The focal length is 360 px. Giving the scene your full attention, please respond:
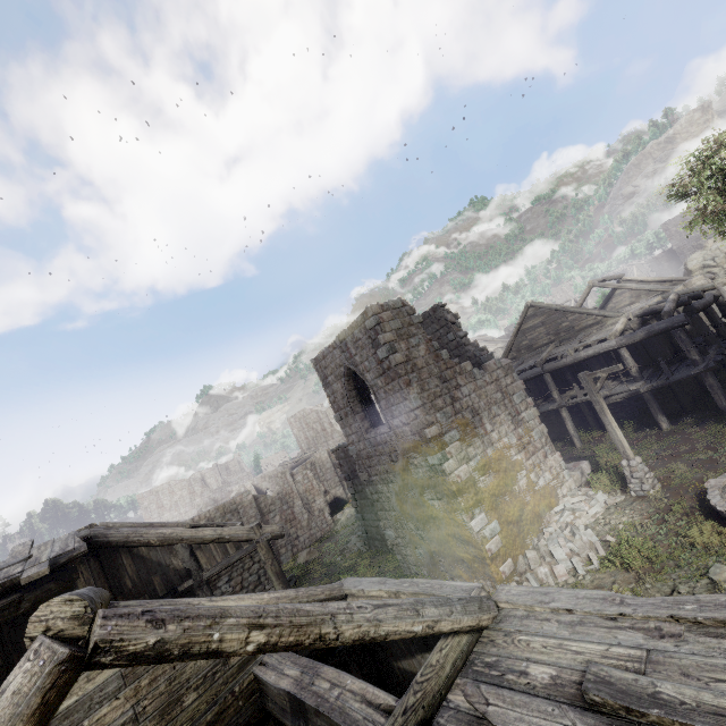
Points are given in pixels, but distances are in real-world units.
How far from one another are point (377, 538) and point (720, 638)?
18.8 metres

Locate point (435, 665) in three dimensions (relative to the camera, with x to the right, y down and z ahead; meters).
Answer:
(0.98, 4.10, 4.92)

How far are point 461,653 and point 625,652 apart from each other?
209cm

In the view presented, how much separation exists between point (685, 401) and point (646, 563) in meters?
12.5

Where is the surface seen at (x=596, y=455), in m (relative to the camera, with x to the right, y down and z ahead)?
(10.94, 4.34, 17.03)

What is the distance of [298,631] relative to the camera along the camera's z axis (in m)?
3.81

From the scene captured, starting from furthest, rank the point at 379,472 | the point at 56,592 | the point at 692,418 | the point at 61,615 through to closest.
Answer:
1. the point at 692,418
2. the point at 379,472
3. the point at 56,592
4. the point at 61,615

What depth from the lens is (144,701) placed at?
6.27 meters

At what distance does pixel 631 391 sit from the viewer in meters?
18.1

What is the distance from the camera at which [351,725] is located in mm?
4664

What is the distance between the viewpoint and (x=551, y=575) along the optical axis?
447 inches

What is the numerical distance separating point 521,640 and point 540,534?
9.63m

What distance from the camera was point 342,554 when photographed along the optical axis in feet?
78.0

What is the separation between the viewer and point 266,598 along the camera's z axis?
7.87 meters

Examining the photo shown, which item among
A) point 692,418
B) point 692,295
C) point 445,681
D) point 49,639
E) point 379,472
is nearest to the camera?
point 49,639

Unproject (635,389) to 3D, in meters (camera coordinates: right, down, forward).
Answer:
(13.50, 1.32, 17.97)

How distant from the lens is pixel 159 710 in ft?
20.7

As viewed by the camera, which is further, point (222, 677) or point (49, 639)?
point (222, 677)

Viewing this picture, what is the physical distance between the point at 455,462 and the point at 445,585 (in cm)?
629

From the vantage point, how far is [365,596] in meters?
8.12

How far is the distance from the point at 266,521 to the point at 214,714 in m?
23.7

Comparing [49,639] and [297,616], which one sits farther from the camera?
[297,616]
